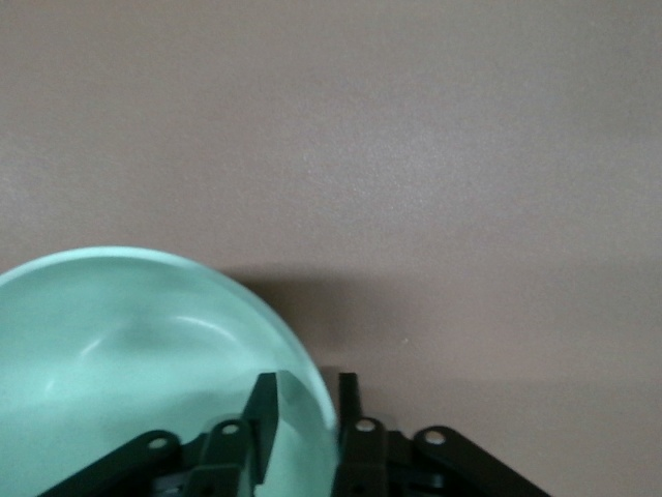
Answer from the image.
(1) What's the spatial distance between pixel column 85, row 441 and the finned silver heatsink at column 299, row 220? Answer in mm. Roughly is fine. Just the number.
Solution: finned silver heatsink not found
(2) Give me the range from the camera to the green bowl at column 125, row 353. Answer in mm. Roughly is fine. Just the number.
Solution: 150
